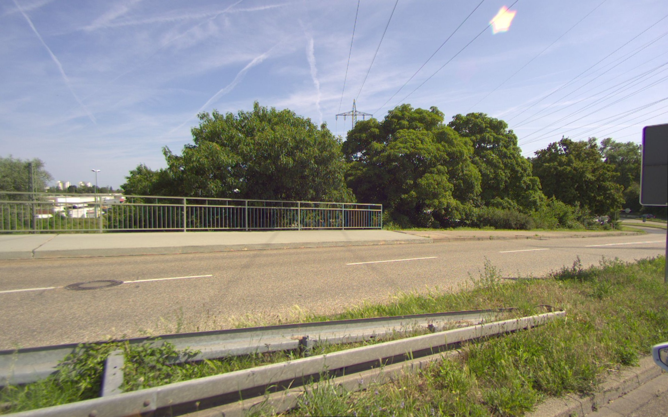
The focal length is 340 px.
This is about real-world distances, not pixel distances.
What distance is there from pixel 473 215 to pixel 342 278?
913 inches

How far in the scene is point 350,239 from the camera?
13.4 m

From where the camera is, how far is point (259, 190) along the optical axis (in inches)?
558

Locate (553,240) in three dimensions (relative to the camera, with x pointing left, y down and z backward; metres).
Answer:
(-11.66, 1.54, -18.39)

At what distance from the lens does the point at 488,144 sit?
29605 mm

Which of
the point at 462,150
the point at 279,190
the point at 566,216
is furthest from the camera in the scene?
the point at 566,216

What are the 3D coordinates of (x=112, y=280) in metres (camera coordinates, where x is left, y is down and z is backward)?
(4.26, 1.28, -6.52)

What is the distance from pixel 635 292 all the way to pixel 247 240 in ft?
33.0

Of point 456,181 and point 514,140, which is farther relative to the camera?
point 514,140

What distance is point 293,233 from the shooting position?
14.5m

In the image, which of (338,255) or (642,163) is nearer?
(642,163)

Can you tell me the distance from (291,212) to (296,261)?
22.4 ft

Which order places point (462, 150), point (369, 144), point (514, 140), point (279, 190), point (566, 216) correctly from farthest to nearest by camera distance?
point (566, 216), point (514, 140), point (369, 144), point (462, 150), point (279, 190)

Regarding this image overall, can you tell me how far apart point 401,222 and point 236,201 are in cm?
1315

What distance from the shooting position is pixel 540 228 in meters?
29.1

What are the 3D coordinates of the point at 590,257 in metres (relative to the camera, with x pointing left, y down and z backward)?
(-8.10, 1.41, -10.91)

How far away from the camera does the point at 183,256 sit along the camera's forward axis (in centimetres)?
954

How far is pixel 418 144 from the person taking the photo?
24610mm

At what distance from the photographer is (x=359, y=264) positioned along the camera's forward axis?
28.4 ft

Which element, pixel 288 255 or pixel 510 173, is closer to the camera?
pixel 288 255

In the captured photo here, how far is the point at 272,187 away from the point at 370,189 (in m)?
14.3

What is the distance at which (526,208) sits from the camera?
28.8 metres

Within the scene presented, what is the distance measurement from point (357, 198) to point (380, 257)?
1930cm
